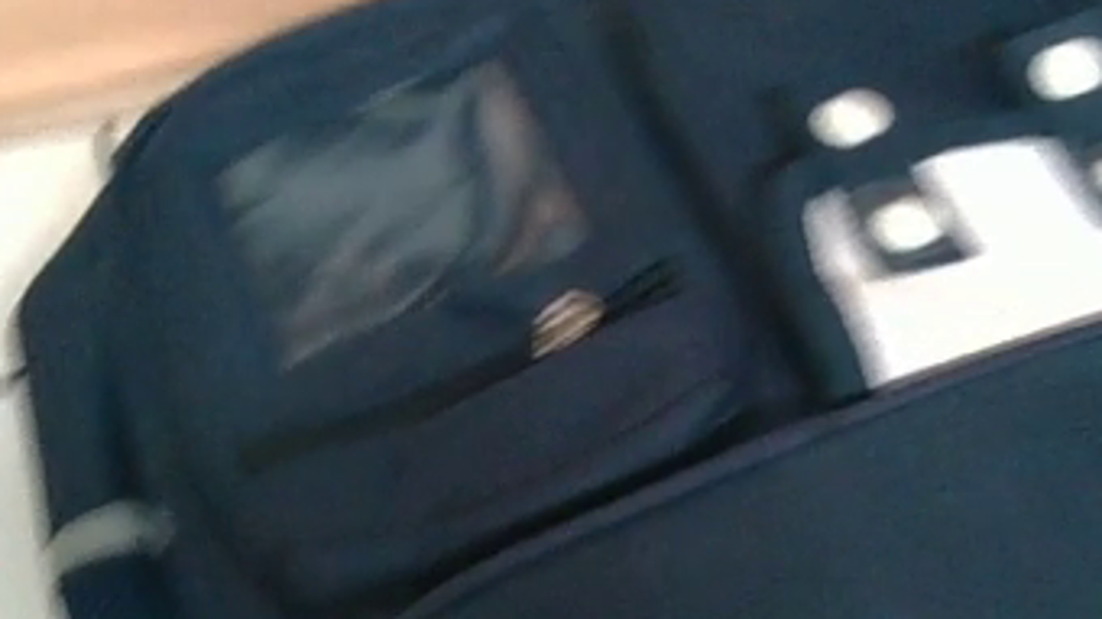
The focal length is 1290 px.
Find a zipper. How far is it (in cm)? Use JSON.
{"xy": [578, 312], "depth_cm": 30.2}
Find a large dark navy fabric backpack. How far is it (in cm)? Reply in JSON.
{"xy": [789, 481], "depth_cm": 25.3}
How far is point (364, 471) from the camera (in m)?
0.287
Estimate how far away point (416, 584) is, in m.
0.269
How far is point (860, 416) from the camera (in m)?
0.259
